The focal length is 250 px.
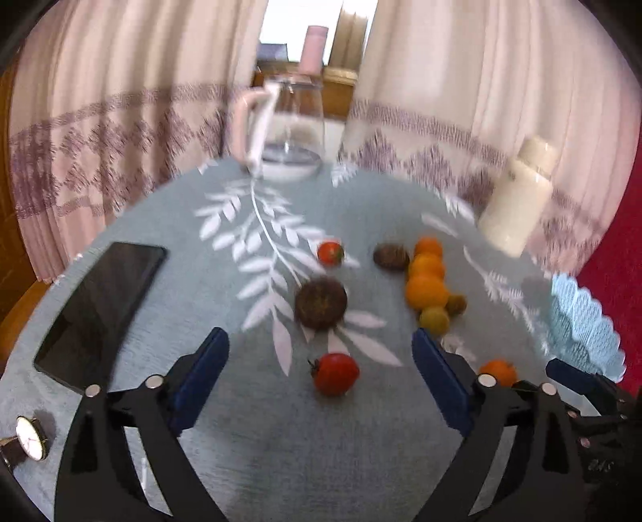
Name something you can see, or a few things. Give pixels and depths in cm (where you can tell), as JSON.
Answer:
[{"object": "brown round fruit", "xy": [321, 303], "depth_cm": 18.4}, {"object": "black phone", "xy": [100, 308]}, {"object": "red tomato", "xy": [335, 372], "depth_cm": 13.9}, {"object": "wristwatch", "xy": [27, 439]}]

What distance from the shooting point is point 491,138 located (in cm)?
50.3

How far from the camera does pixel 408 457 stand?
11.2 centimetres

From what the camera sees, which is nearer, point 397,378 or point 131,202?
point 397,378

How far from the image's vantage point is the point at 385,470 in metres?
0.105

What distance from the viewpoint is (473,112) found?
44.9 centimetres

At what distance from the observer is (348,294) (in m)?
0.226

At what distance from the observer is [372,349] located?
181 millimetres

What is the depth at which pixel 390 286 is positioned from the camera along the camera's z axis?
0.811 ft

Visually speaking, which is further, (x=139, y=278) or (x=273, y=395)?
(x=139, y=278)

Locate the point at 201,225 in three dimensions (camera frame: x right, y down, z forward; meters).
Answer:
(-0.136, -0.044, 0.261)

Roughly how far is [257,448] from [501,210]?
1.727 ft

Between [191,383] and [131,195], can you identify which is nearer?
[191,383]

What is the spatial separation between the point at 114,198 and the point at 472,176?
1.099 meters

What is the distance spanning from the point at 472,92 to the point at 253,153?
55.5 centimetres

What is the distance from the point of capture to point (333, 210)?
0.353 meters

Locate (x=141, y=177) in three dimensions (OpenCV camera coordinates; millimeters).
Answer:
(-544, -263, 579)

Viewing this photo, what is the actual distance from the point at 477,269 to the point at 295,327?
0.915 feet
